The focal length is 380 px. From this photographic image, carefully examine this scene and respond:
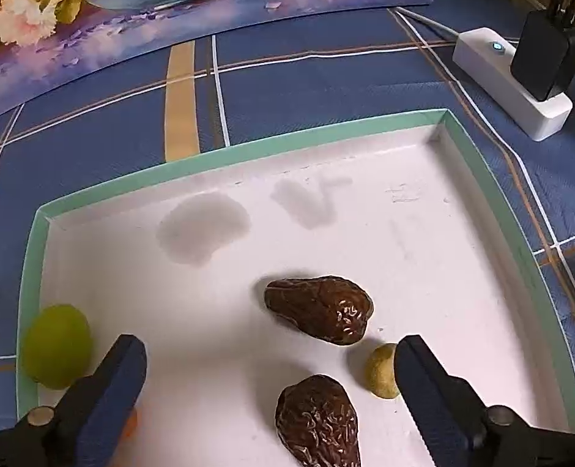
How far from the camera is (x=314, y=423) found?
0.474 feet

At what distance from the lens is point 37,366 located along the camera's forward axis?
0.528ft

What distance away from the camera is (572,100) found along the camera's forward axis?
0.885ft

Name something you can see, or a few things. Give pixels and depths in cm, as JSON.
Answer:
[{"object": "power strip", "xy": [514, 89], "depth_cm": 24.5}, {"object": "small yellow-green fruit", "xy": [383, 371], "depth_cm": 16.1}, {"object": "green apple", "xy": [55, 352], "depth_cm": 16.5}]

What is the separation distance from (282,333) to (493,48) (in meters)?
0.29

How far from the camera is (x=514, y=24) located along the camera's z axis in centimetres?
33.9

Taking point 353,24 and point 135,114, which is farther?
point 353,24

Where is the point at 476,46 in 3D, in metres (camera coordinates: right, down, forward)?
(0.166, -0.162, 0.268)

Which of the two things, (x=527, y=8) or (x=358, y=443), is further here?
(x=527, y=8)

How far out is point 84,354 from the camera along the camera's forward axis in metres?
0.18

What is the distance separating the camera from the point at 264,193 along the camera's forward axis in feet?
0.78

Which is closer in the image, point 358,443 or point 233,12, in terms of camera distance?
point 358,443

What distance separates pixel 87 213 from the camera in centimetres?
23.4

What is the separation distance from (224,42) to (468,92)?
0.23m

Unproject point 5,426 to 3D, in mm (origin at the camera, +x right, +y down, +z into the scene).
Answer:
(-188, 130, 173)

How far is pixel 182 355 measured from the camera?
0.632 feet

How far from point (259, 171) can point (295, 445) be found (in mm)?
165

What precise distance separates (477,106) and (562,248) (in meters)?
0.14
